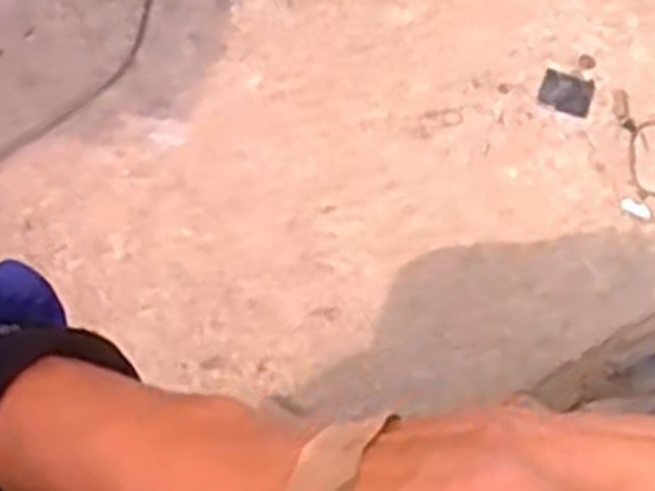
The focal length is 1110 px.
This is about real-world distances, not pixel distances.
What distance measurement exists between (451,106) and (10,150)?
399mm

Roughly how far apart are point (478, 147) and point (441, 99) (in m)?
0.058

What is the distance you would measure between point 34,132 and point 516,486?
2.638 ft

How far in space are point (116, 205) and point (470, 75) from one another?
0.349m

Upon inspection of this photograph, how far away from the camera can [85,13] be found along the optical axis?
1046 mm

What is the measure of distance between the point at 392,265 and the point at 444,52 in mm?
224

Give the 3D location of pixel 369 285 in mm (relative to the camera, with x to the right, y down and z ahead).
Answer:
(37, 34, 960)

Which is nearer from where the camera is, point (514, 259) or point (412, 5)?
point (514, 259)

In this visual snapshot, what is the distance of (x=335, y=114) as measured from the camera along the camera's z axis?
3.295 feet

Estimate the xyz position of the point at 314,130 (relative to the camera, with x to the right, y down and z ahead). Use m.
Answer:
(-0.012, -0.104, 0.996)

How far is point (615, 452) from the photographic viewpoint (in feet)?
0.949

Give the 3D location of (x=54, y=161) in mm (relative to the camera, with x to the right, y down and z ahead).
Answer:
(-241, -74, 979)

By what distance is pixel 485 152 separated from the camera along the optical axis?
100.0 centimetres

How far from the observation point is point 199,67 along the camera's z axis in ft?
3.394

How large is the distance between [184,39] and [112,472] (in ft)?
2.552

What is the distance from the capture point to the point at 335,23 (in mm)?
1053

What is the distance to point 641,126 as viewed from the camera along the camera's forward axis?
102.0 cm

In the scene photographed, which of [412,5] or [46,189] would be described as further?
[412,5]

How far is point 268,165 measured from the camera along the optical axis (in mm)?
980

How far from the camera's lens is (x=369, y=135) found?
3.268 feet
